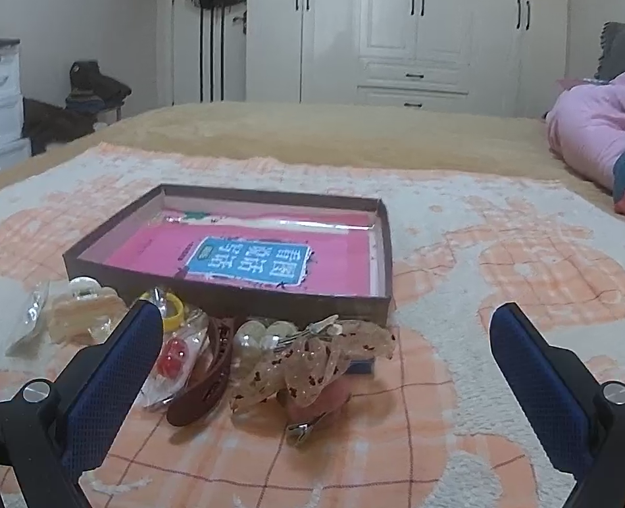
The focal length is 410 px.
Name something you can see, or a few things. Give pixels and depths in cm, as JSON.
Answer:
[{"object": "dark red curved hair clip", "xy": [202, 384], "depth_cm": 23.3}, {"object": "translucent speckled bow clip", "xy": [311, 368], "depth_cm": 20.0}]

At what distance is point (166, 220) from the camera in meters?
0.507

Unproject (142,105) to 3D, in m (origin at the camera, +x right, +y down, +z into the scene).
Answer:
(-1.458, -1.210, 3.042)

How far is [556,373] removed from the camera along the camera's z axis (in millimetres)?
74

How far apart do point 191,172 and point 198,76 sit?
294.9cm

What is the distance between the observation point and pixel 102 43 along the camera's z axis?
7.546 feet

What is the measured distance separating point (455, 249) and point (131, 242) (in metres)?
0.378

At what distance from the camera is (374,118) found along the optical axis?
140.1 cm

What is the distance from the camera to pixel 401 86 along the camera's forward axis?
2561 millimetres

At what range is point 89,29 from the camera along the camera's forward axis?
2.096 metres

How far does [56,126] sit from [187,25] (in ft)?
6.641

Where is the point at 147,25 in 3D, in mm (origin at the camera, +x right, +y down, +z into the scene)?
(-1439, -1888, 2833)

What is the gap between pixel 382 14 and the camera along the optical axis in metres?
2.352

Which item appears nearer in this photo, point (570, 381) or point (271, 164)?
point (570, 381)

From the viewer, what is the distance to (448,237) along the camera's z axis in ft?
1.541

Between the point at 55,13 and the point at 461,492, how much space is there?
271.3 cm

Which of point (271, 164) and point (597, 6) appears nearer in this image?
point (271, 164)
